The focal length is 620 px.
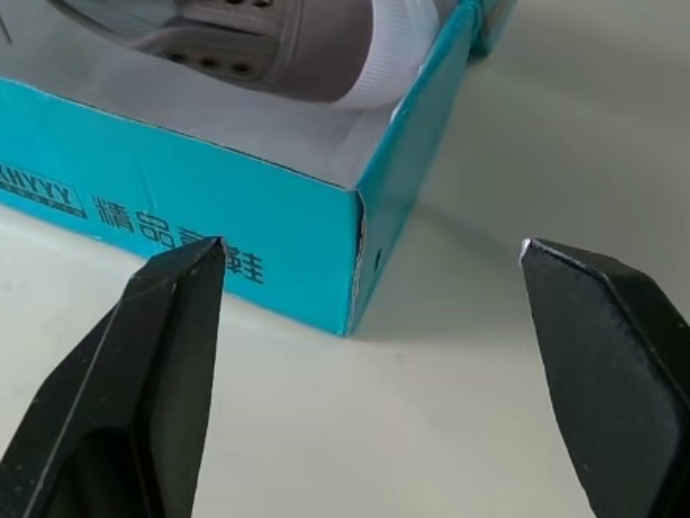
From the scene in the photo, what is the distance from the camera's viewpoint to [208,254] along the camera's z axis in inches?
3.54

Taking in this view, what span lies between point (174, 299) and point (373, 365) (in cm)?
14.9

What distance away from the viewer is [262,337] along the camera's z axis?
0.221 meters

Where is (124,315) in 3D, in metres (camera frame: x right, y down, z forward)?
(-0.026, 0.007, 0.072)

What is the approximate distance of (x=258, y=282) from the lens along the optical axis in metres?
0.210

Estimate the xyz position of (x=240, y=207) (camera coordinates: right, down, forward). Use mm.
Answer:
(-32, -16, 184)

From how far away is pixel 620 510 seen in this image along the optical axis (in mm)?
74

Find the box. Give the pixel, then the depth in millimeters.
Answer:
[138, 188], 197 millimeters

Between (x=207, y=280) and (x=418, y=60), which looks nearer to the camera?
(x=207, y=280)

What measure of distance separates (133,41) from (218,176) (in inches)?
3.23

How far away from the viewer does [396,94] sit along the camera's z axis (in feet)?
0.695

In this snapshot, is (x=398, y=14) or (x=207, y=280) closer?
(x=207, y=280)

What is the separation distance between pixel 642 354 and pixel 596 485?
0.020 meters

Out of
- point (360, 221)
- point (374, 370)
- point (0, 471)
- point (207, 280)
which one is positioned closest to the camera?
point (0, 471)

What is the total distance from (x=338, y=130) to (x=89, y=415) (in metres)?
0.210

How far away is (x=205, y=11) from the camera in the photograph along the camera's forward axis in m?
0.217

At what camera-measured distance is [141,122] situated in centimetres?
17.4

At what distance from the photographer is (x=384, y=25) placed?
0.207 m
